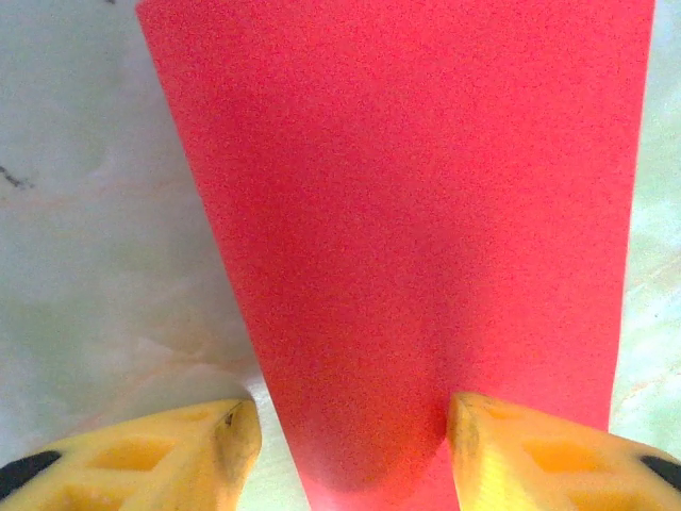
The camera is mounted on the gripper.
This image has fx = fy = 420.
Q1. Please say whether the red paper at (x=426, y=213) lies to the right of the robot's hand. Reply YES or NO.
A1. YES

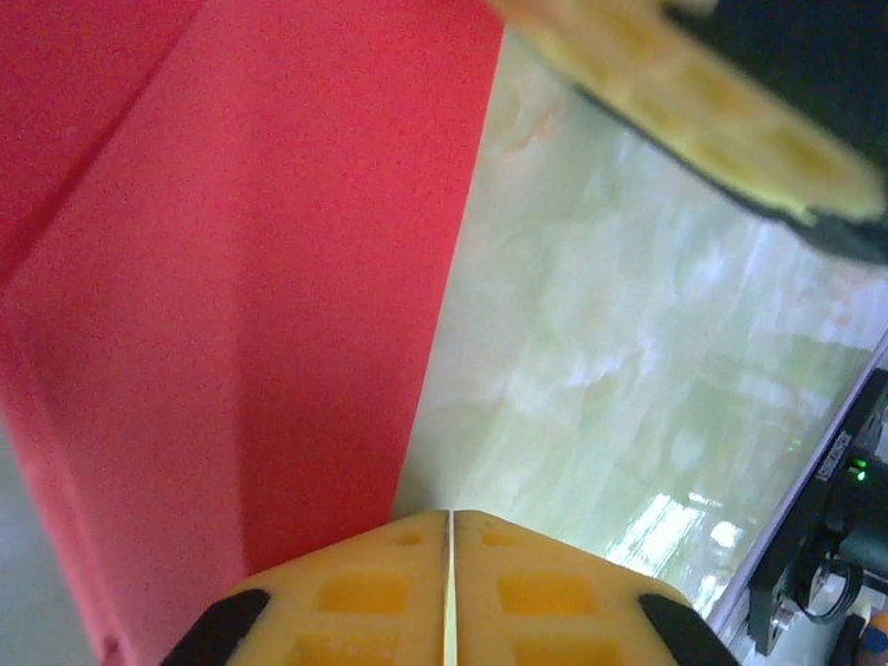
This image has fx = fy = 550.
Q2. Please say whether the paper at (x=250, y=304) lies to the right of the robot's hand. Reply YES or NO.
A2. NO

